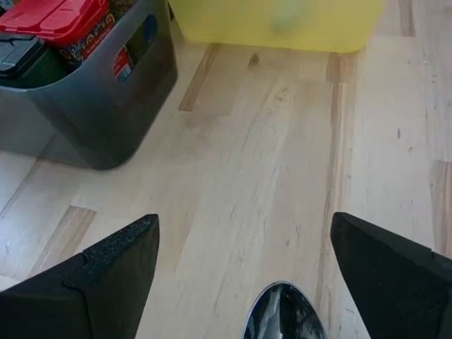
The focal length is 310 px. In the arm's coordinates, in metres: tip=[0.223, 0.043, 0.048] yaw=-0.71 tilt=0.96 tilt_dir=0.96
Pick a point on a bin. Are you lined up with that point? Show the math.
Bin: at (76, 121)
Going straight down, the gripper lands at: (255, 276)
Gap right in the image: about -0.098 m
Gap up in the image: about 0.080 m
Image right, in the arm's axes = (cos(yaw), sin(yaw)) = (cos(-0.71), sin(-0.71)) = (0.758, -0.652)
Image up, in the arm's axes = (-sin(yaw), cos(yaw)) = (0.652, 0.758)
Move = gap right * image right + gap up * image up = -0.098 * (0.758, -0.652) + 0.080 * (0.652, 0.758) = (-0.022, 0.125) m
Goal = tip + move = (0.223, 0.043) + (-0.022, 0.125) = (0.201, 0.168) m
Distance to move = sqrt((-0.022)^2 + 0.125^2) = 0.127 m
Lined up (within 0.02 m)? 0.127 >= 0.02, so no
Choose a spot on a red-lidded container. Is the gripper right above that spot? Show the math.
Red-lidded container: at (72, 23)
Going straight down, the gripper lands at: (255, 276)
Gap right in the image: about -0.090 m
Gap up in the image: about 0.120 m
Image right, in the arm's axes = (cos(yaw), sin(yaw)) = (cos(-0.71), sin(-0.71)) = (0.758, -0.652)
Image up, in the arm's axes = (-sin(yaw), cos(yaw)) = (0.652, 0.758)
Move = gap right * image right + gap up * image up = -0.090 * (0.758, -0.652) + 0.120 * (0.652, 0.758) = (0.010, 0.150) m
Goal = tip + move = (0.223, 0.043) + (0.010, 0.150) = (0.233, 0.193) m
Distance to move = sqrt(0.010^2 + 0.150^2) = 0.150 m
Lined up (within 0.02 m)? 0.150 >= 0.02, so no
